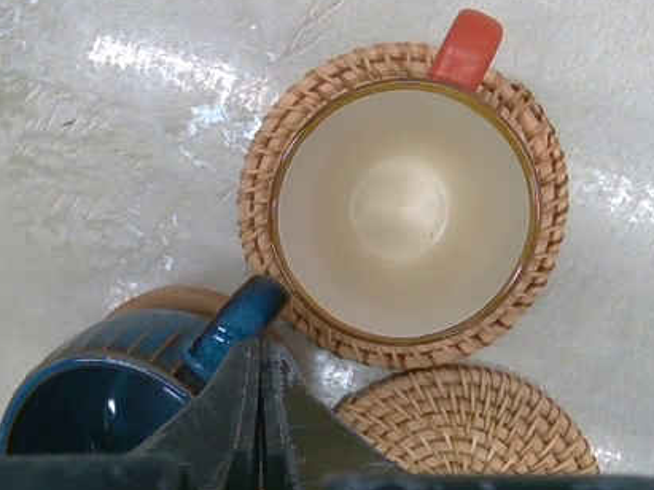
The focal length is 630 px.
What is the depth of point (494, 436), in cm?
21.1
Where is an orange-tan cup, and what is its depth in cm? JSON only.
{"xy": [404, 218], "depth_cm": 19.9}
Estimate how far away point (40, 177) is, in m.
0.236
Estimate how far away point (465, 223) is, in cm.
18.2
